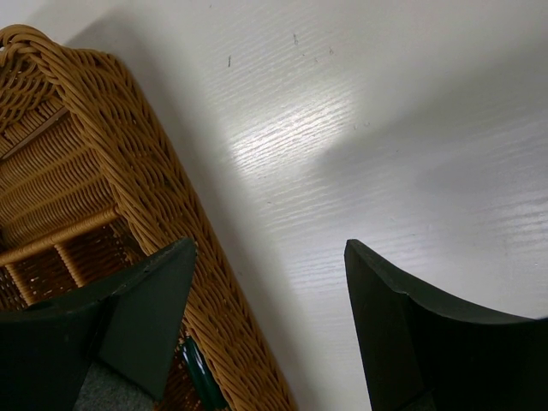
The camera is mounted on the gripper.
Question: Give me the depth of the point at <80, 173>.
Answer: 11.5 in

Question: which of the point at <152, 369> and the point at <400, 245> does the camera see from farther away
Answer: The point at <400, 245>

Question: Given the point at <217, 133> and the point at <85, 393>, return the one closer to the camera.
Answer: The point at <85, 393>

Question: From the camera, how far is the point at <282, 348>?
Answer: 11.3 in

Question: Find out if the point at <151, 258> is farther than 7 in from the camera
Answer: No

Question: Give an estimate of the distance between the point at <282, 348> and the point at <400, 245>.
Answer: 5.6 in

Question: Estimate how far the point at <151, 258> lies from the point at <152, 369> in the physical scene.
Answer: 1.4 in

